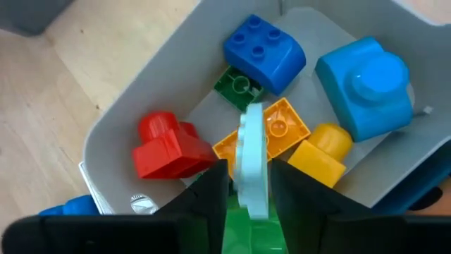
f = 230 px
Would a 20 mm gap between the fingers be wide enough for the blue brick at column 264, row 48?
=> nope
Along the camera's axes, how far is it from the blue brick at column 264, row 48 to the red brick at column 168, row 152 in each of left/right, up/down and forward/back?
=> 58 mm to the left / 65 mm down / 13 mm back
Is the light blue block at column 251, row 152 positioned on the right or on the left of the red brick at column 168, row 152, as seen in the image?
=> right
The blue brick at column 264, row 48 stays put; to reach it, must the light blue block at column 251, row 152 move farther from the camera or closer to it?
=> farther
Toward the blue brick at column 264, row 48: must the grey bin at column 124, row 123 shift left or right in the frame?
=> right
From the camera's point of view, does the grey bin at column 124, row 123 need to move closer or farther to get to the light blue block at column 251, row 152?
=> closer
To get the light blue block at column 251, row 152 to the blue brick at column 264, row 48, which way does it have to go in the frame: down or up?
=> up
Determine whether the grey bin at column 124, row 123 is down or up from the blue brick at column 264, row 48 in the image.
=> down
